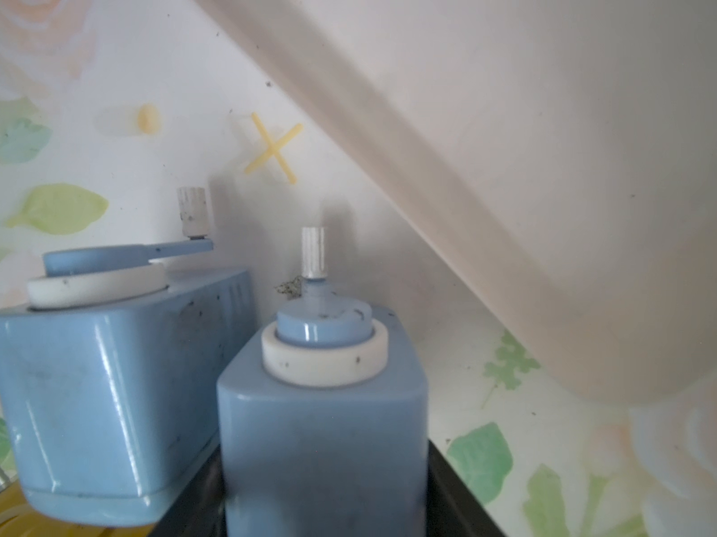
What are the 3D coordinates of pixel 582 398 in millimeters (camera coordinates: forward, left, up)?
(143, -97, -54)

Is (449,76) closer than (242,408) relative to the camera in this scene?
No

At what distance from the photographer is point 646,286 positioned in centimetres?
13.3

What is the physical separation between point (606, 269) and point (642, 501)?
0.105 metres

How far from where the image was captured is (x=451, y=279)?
136 mm

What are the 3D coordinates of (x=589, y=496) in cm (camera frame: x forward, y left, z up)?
(15.0, -10.6, -9.9)

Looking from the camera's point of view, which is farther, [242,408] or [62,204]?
[62,204]

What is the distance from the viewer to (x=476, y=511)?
67mm

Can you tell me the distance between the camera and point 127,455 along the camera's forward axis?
0.072m

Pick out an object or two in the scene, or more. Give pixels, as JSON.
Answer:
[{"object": "light-blue pencil sharpener", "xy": [322, 419]}]

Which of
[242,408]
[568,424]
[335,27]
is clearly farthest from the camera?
[568,424]

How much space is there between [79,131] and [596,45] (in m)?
0.220

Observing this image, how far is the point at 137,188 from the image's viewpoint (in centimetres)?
13.7

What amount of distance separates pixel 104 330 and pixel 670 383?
0.207 metres

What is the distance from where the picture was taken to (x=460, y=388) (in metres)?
0.144

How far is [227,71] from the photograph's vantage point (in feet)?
0.416

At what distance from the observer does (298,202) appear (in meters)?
0.134

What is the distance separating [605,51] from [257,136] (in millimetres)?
133
